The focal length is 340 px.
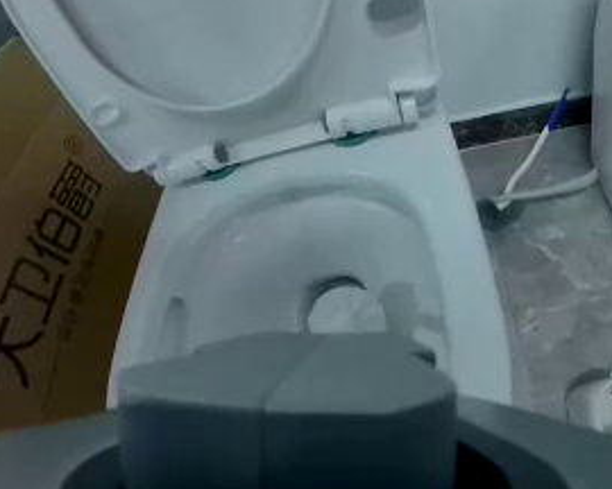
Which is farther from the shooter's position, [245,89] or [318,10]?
[245,89]

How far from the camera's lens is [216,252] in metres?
0.409

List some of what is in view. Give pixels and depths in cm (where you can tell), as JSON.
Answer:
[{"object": "bowl", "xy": [472, 281], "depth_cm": 22.6}, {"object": "brush", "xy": [350, 309]}]

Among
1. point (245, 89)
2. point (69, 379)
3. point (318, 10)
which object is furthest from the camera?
point (69, 379)

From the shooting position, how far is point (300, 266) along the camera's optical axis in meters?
0.454

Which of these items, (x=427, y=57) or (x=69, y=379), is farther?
(x=69, y=379)

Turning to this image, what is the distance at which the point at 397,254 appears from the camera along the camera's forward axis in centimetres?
36.1

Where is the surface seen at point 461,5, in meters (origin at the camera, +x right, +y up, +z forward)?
(0.266, 0.409, 0.476)

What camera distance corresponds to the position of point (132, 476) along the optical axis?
0.068 meters

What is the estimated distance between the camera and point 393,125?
0.302 meters

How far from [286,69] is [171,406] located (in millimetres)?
279

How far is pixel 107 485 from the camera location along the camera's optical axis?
0.071 meters

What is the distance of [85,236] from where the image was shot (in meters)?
0.483

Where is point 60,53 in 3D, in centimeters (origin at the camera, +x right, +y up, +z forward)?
(-23.7, 17.9, 25.8)

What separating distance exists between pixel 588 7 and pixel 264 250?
705 mm

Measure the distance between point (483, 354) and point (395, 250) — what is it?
0.579ft

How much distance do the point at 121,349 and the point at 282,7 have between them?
1.143 ft

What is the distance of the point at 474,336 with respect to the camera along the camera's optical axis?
0.680 feet
